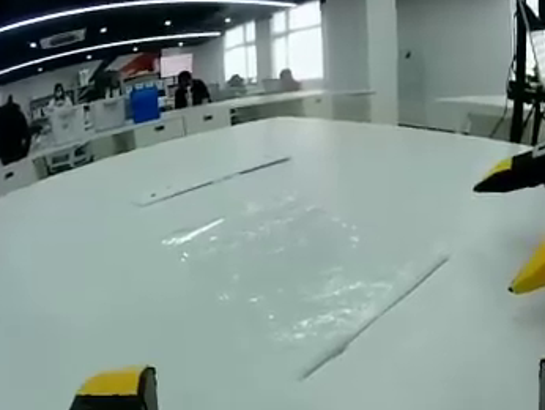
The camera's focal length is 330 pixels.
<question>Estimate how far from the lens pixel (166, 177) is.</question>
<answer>About 62.8 cm.</answer>
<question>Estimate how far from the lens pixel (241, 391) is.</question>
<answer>About 16.5 cm.</answer>
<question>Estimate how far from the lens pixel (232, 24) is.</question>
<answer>About 651.6 cm.</answer>
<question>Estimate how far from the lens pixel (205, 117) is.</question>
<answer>About 280.5 cm.</answer>
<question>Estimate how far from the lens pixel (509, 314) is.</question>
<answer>About 17.5 cm.</answer>
